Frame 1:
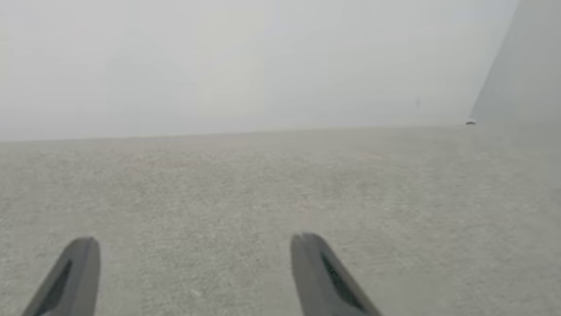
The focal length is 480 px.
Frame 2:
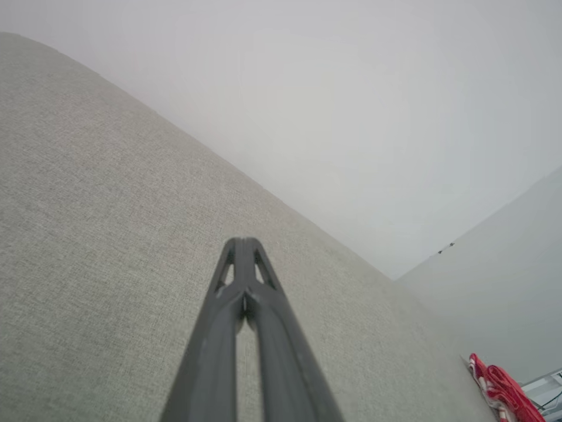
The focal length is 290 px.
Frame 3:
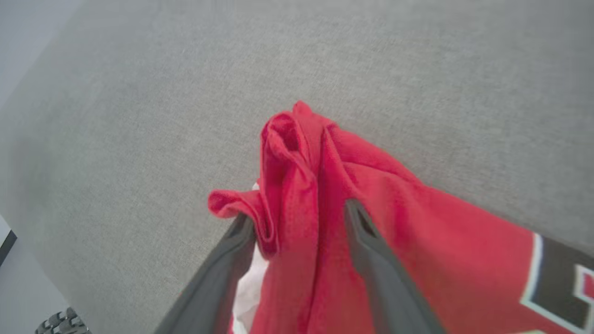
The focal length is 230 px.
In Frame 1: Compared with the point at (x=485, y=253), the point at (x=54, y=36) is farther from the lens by 163 mm.
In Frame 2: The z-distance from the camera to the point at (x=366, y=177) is 732 mm.
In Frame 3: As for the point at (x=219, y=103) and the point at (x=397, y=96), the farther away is the point at (x=219, y=103).
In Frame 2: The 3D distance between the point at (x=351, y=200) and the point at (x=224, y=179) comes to 442 mm.
